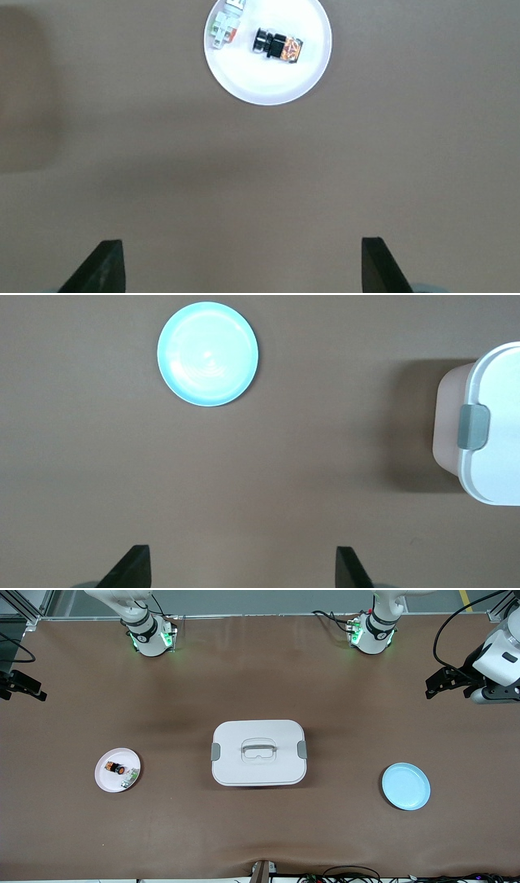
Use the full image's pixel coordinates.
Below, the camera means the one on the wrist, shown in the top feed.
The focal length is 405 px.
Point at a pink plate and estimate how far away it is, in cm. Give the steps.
Pixel: (269, 85)
Opposite edges: (204, 41), (331, 41)
Apparent span = 331 - 204 = 127 px
Real span ≈ 18.4 cm
Distance = focal length * real span / apparent span = 405 * 18.4 / 127 = 58.7 cm
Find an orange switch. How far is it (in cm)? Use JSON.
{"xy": [277, 45], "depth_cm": 56.9}
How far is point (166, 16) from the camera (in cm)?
59.6
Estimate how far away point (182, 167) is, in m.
0.63
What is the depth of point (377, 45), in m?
0.59
